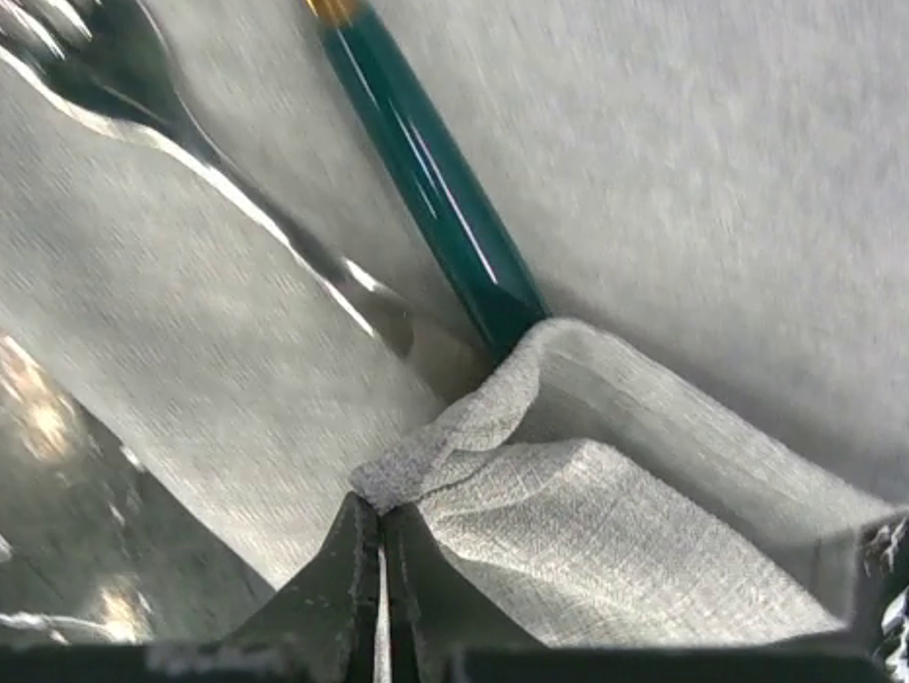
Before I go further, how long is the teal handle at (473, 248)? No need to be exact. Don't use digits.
Seven centimetres
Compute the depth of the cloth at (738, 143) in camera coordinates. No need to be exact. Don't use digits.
Sixteen centimetres
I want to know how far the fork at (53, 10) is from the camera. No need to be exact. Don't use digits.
Thirteen centimetres
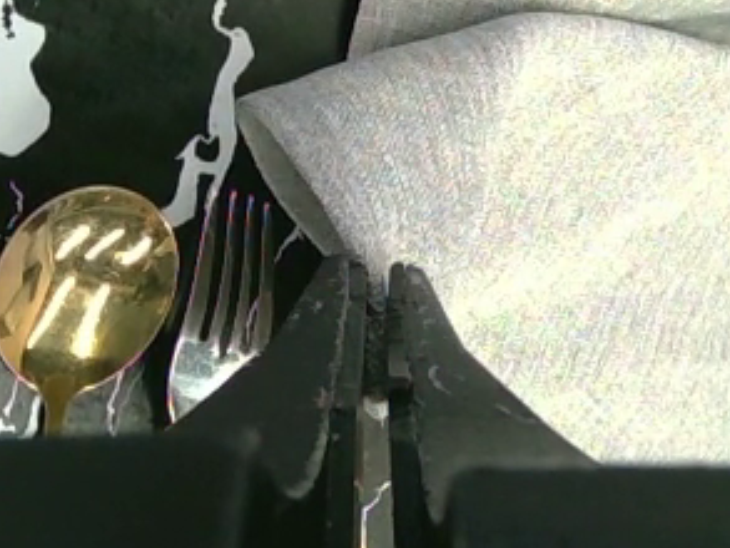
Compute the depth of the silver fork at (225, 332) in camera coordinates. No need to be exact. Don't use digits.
Twenty-four centimetres
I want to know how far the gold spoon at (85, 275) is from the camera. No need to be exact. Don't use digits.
Twenty centimetres
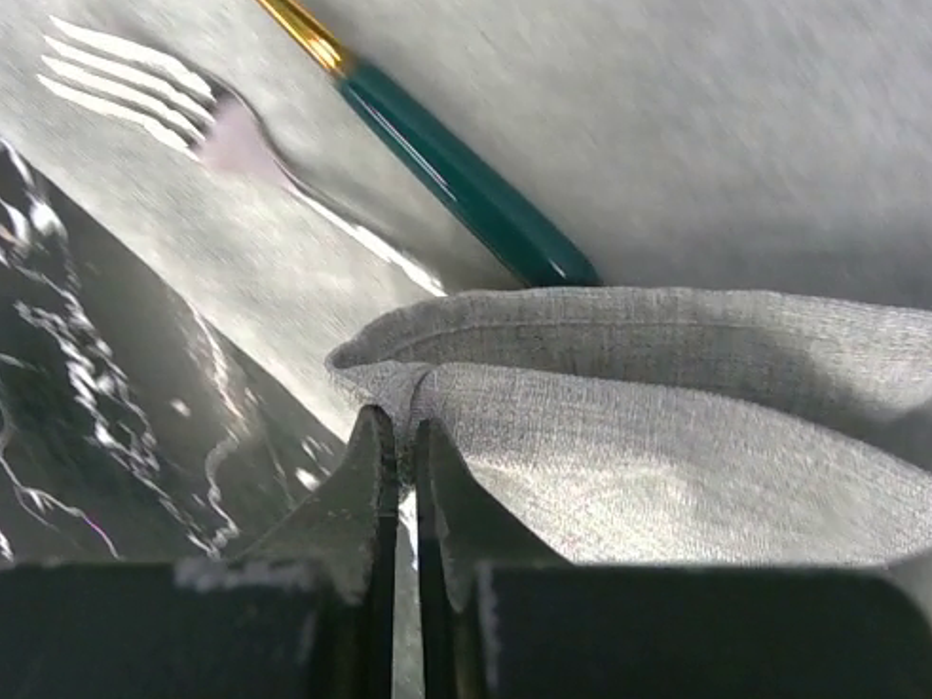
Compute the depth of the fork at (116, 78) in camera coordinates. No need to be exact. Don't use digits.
Twenty centimetres
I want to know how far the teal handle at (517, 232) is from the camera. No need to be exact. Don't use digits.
Nineteen centimetres
